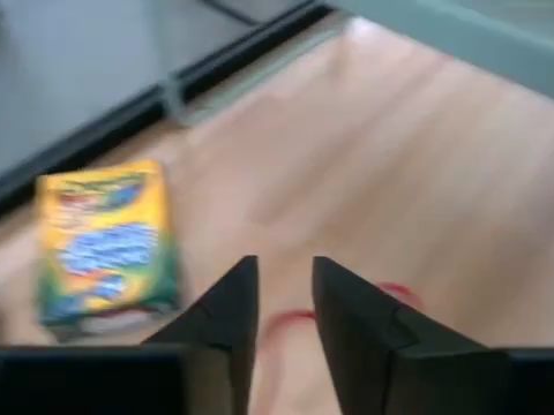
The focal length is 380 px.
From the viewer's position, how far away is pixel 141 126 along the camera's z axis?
0.29 m

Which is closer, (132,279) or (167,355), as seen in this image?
(167,355)

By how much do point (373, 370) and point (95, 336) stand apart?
177mm

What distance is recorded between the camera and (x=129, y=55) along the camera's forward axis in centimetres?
182.5

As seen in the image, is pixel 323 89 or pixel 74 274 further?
pixel 323 89

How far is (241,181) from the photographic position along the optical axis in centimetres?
26.6

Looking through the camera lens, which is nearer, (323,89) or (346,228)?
(346,228)

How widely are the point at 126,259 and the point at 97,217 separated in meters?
0.04

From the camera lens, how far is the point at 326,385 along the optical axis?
0.19 meters

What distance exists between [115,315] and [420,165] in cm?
23.0

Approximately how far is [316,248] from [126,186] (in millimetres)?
125

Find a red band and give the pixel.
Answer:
[284,317]

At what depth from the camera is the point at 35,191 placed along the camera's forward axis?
0.804 feet

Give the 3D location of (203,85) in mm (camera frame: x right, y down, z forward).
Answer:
(-63, -105, 319)

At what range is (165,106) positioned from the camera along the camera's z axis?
297mm

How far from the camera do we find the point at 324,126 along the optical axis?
0.30m

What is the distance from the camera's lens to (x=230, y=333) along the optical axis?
63mm

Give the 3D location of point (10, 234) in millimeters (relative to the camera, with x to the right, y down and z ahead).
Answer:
(-172, 18, 230)
